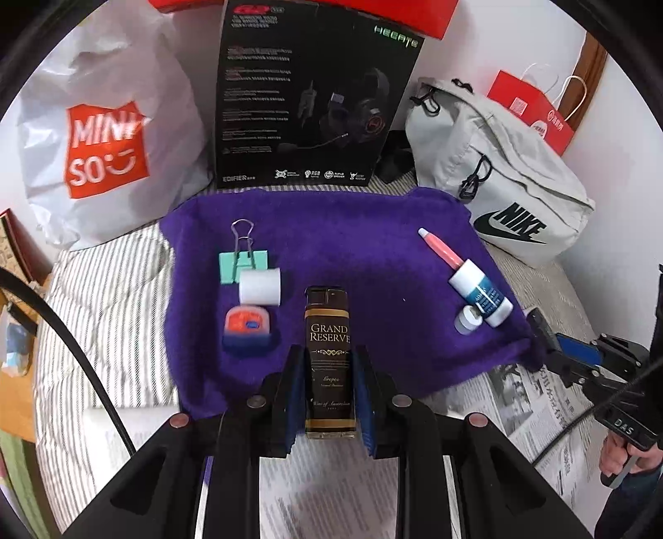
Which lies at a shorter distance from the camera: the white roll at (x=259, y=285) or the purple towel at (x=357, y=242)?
the white roll
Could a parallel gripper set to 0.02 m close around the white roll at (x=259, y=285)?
no
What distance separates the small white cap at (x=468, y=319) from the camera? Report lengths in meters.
about 0.214 m
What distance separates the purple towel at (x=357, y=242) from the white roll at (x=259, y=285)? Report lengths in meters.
about 0.125 m
